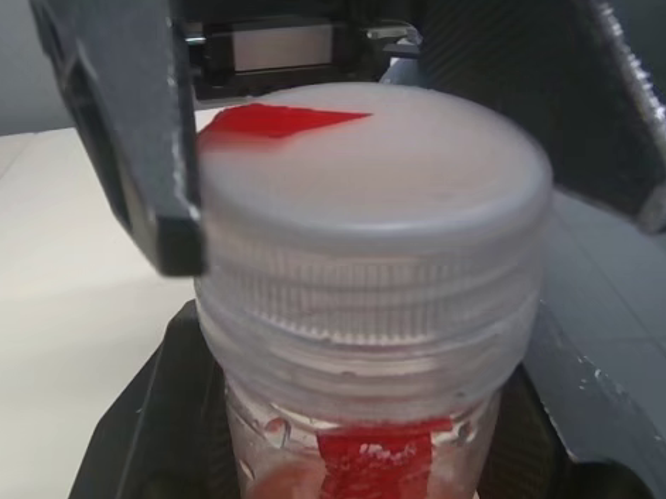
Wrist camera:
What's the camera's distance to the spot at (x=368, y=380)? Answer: 5cm.
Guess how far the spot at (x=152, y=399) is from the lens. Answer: 6cm.
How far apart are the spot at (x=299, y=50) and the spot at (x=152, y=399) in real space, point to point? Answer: 7cm.
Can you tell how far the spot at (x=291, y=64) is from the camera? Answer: 11cm.
